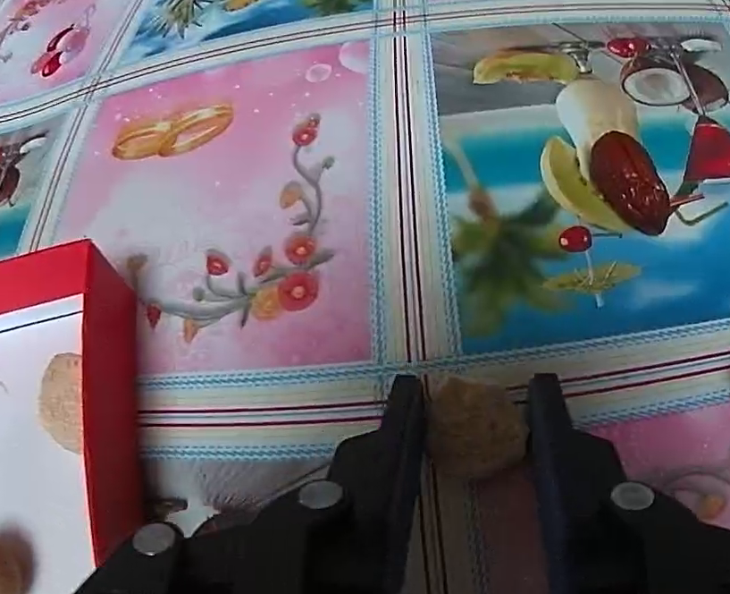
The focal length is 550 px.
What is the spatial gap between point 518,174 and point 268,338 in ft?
0.285

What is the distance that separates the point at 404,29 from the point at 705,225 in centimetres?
13.4

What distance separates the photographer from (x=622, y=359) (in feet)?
0.416

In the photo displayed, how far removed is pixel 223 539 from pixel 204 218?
0.115m

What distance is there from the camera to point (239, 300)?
157 millimetres

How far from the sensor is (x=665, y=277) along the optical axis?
13.3cm

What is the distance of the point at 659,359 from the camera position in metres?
0.124

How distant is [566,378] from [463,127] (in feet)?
0.288

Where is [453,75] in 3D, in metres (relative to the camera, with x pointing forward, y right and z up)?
(0.180, 0.029, 0.077)

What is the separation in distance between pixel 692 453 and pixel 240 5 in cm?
25.2

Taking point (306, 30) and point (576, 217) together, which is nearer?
point (576, 217)

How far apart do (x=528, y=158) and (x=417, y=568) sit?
120 millimetres

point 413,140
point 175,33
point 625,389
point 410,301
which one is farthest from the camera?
point 175,33

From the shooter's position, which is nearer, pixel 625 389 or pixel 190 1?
pixel 625 389

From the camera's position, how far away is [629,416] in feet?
0.394

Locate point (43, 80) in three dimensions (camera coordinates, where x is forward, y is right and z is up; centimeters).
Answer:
(24.2, -17.8, 10.7)

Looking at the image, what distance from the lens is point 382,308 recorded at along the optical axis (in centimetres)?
14.7

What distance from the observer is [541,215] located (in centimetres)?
15.0

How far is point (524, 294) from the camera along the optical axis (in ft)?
0.460

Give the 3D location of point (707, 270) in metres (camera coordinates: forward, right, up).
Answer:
(0.131, 0.094, 0.006)

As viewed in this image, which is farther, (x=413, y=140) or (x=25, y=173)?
(x=25, y=173)

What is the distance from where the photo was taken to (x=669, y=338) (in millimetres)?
126

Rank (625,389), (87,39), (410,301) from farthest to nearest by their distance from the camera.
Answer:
(87,39)
(410,301)
(625,389)
